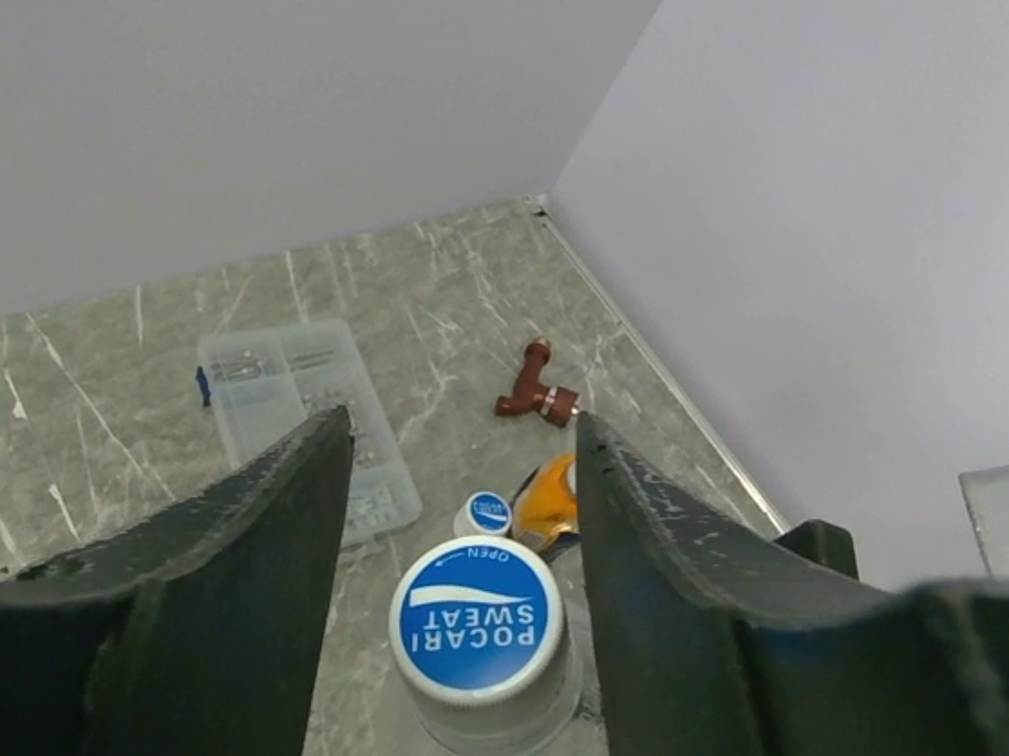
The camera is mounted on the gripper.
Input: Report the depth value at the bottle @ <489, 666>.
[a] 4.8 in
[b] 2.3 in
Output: [a]
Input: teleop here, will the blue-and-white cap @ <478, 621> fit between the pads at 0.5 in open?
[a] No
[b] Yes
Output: [a]
